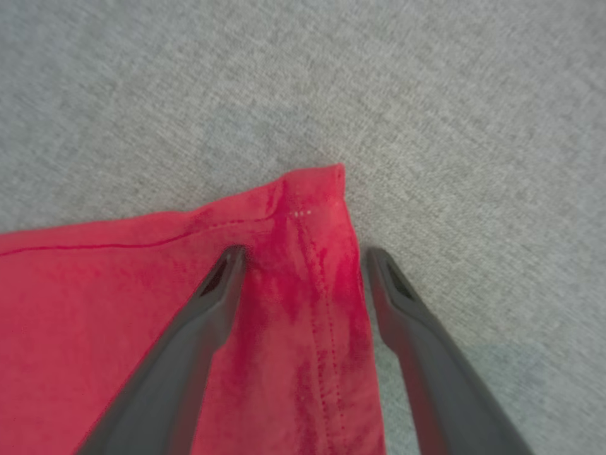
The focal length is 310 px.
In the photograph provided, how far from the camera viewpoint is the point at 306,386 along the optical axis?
0.103 meters

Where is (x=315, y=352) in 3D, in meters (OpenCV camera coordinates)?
(0.004, 0.041, 0.101)

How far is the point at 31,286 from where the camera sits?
9.4cm

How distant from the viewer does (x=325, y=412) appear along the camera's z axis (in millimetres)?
104

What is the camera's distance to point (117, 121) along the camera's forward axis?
90 mm

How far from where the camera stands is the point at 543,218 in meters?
0.101

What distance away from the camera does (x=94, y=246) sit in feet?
0.304

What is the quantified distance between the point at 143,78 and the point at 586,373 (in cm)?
17.8

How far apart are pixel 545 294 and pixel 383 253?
0.059 m

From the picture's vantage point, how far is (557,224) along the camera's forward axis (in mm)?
101

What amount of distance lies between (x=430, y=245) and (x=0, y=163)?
0.137 metres

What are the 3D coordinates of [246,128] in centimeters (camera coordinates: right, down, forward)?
(-1.7, -2.9, 9.1)

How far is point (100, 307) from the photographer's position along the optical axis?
3.80 inches

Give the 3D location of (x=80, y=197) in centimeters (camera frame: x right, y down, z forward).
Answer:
(-6.9, -0.9, 9.3)

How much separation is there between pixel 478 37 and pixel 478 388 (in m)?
0.096

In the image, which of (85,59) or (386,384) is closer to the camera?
(85,59)

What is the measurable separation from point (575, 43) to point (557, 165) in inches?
1.52

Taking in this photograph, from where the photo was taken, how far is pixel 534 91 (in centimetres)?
9.6

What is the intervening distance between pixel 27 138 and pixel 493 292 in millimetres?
155
